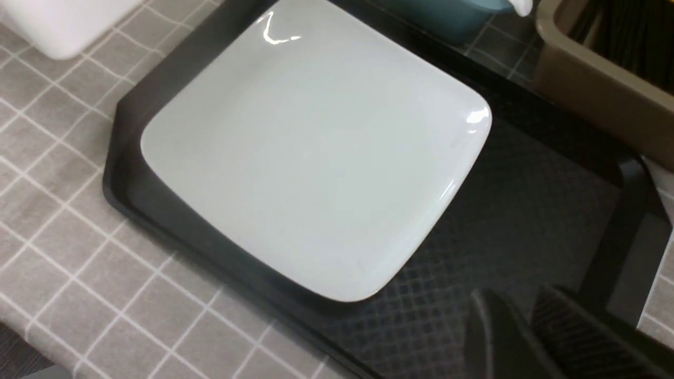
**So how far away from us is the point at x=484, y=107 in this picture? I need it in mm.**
425 mm

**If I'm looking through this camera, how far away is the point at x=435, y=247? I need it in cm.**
39.8 cm

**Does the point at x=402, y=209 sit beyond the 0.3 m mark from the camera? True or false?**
true

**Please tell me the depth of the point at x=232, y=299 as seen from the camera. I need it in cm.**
36.9 cm

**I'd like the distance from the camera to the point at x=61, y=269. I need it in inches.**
14.5 in

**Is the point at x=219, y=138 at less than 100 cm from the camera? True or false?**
true

